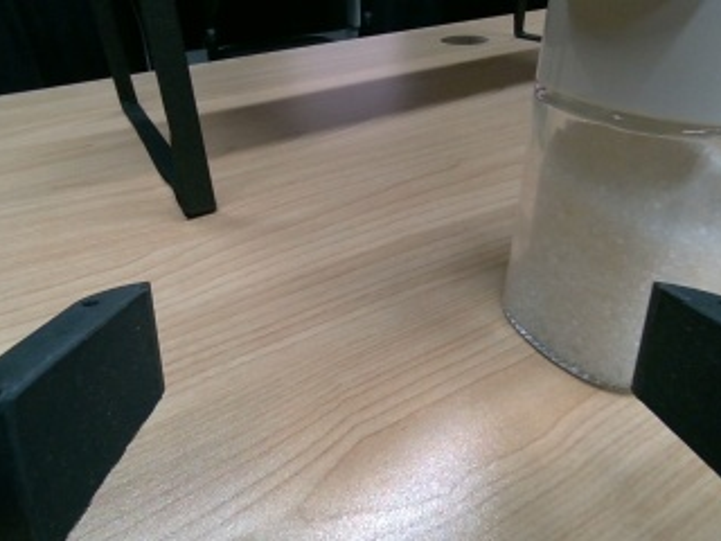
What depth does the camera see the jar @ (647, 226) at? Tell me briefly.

Approximately 149 millimeters.

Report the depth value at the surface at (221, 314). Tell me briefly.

About 224 millimeters from the camera.

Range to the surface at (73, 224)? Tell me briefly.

About 295 millimeters.

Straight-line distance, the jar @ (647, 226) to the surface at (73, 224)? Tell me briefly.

Roughly 302 millimeters in a straight line.

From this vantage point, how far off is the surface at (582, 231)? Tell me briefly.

The depth is 163 millimeters.

